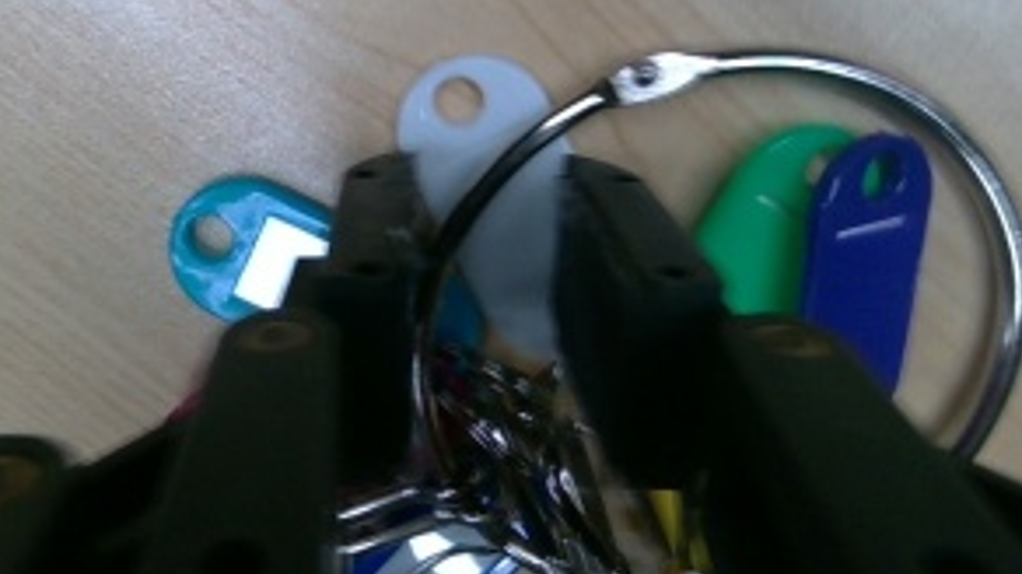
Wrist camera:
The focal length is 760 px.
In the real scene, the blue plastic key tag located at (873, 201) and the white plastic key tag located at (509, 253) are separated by 4.9 centimeters, point to point.
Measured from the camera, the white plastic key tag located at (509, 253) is 10.9 centimeters away.
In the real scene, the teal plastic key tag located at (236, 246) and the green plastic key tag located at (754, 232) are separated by 7.4 centimeters, point to point.
